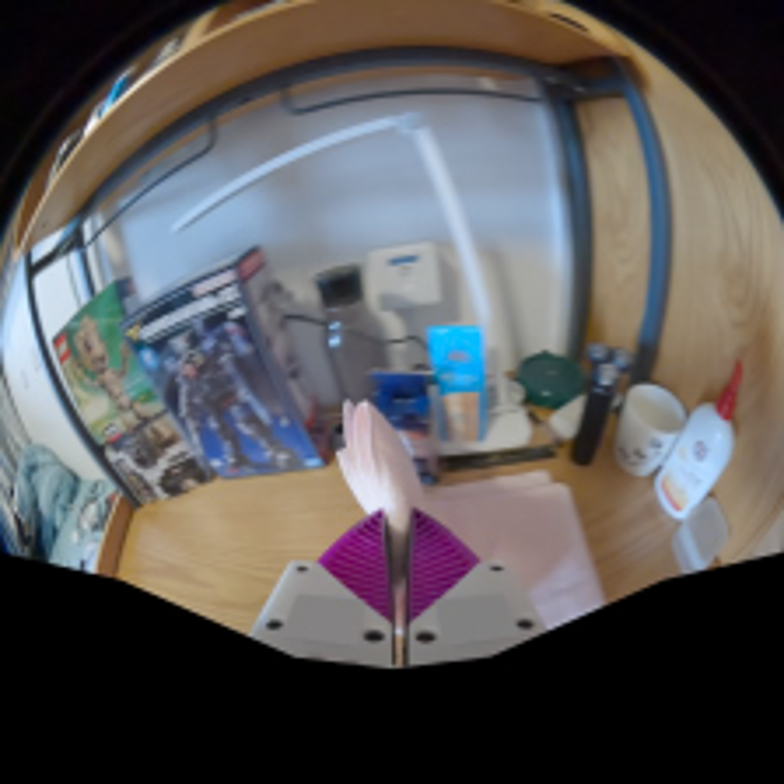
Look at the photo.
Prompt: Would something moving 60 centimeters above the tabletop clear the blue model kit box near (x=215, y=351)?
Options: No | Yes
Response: Yes

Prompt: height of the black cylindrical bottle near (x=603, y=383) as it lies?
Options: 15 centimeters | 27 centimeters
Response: 15 centimeters

